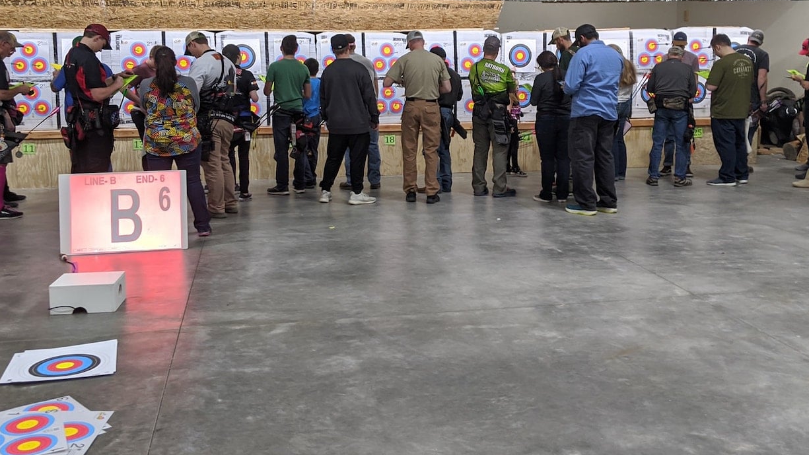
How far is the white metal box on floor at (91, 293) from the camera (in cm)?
382.8
